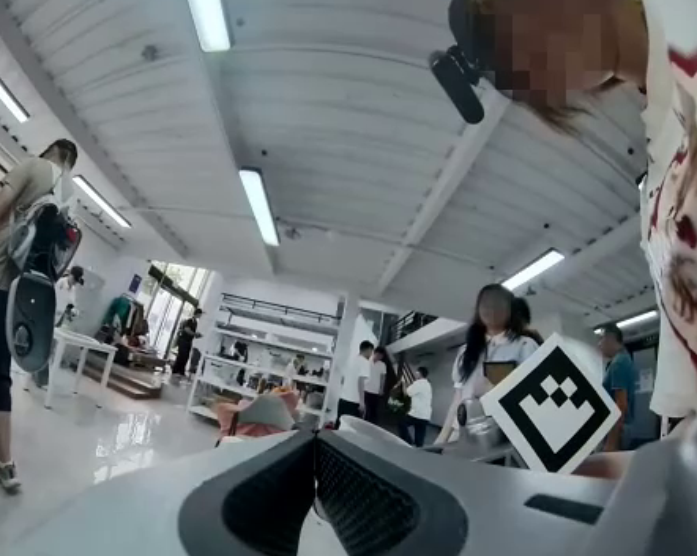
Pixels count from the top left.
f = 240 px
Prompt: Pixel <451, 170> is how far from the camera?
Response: 76.4 inches

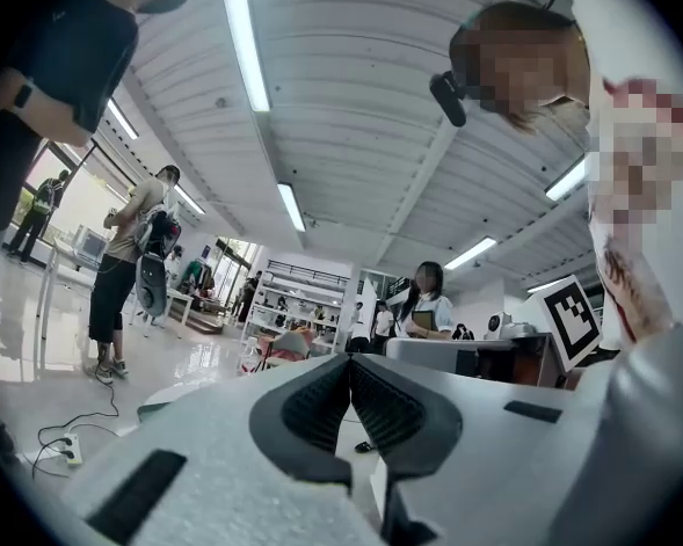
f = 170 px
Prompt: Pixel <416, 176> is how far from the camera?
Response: 74.9 inches

